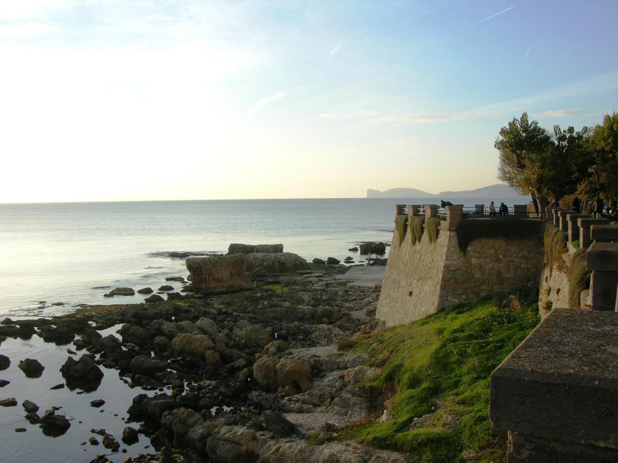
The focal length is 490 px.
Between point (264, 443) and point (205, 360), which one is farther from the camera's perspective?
point (205, 360)

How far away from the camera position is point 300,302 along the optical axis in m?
35.7

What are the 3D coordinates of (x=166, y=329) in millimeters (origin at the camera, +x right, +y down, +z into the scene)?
(-7930, 5444, 27188)

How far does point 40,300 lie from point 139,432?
30.0 metres

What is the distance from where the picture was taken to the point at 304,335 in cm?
2664

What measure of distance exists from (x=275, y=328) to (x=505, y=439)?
2094 cm

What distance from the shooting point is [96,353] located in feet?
85.1

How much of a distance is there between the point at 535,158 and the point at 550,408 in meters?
29.6

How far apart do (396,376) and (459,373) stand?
8.36ft

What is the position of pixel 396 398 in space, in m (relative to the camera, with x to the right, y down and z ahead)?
(2.48, 4.74, 13.90)

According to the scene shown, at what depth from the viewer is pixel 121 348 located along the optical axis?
2602 centimetres

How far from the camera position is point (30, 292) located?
45.6 meters

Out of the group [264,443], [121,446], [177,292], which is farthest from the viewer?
[177,292]

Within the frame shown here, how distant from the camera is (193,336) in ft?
79.8

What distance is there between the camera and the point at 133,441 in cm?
1638

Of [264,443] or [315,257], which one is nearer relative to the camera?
[264,443]

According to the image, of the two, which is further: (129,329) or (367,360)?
(129,329)

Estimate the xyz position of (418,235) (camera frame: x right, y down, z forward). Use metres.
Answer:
(5.70, 0.20, 25.44)

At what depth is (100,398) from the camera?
801 inches

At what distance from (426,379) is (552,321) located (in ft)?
34.9

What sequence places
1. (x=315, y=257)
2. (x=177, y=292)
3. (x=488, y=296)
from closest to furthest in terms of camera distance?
(x=488, y=296)
(x=177, y=292)
(x=315, y=257)

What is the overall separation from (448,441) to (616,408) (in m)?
7.59

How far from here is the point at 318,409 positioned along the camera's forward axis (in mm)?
15602
